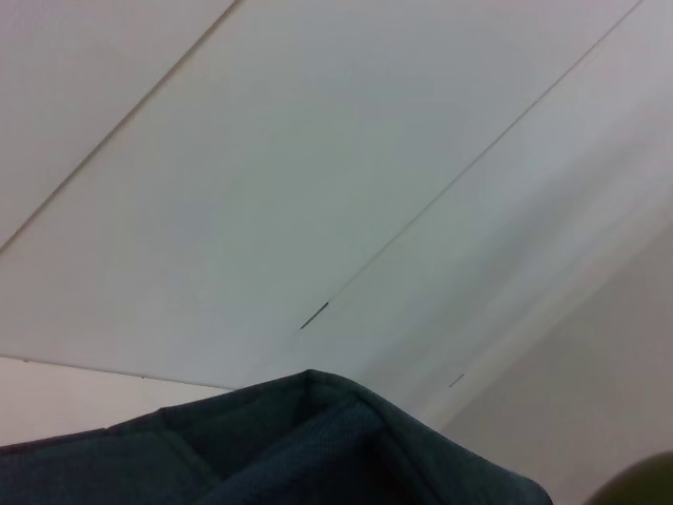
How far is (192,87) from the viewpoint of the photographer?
1.252ft

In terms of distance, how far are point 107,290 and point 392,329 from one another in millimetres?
517

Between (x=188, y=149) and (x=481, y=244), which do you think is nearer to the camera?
(x=188, y=149)

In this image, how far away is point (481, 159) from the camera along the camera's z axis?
2.263ft

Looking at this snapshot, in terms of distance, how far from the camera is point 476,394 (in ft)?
5.56

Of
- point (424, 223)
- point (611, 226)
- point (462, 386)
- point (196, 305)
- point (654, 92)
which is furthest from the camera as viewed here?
point (462, 386)

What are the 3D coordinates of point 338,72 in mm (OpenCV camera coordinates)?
(6, -128, 448)

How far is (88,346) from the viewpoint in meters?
0.50

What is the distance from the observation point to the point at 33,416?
0.43 metres

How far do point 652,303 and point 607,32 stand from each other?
1.20m

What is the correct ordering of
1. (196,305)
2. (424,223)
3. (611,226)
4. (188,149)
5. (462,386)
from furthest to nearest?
1. (462,386)
2. (611,226)
3. (424,223)
4. (196,305)
5. (188,149)

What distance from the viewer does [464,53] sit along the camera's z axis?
1.728 feet

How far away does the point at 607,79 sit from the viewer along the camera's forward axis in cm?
74.4

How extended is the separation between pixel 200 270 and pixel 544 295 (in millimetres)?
994

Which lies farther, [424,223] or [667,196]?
[667,196]

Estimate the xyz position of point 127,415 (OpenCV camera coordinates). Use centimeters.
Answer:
(-16.5, 13.0, 52.8)

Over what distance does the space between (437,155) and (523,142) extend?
6.08 inches

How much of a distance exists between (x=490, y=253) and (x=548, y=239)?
0.18 m

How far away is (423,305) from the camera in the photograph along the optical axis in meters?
0.92

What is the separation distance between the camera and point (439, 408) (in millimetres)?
1512

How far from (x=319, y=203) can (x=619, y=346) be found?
54.19 inches

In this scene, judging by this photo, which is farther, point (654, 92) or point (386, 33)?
point (654, 92)

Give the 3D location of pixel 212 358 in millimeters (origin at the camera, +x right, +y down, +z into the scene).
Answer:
(-117, 103, 642)
